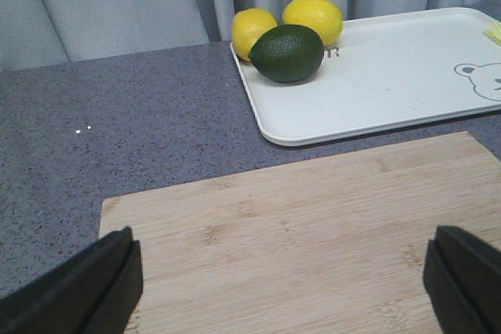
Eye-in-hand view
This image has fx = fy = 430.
By how much should the gripper move forward to bring its tips level with the cutting board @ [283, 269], in centimeters? No need to be exact.
approx. 14 centimeters
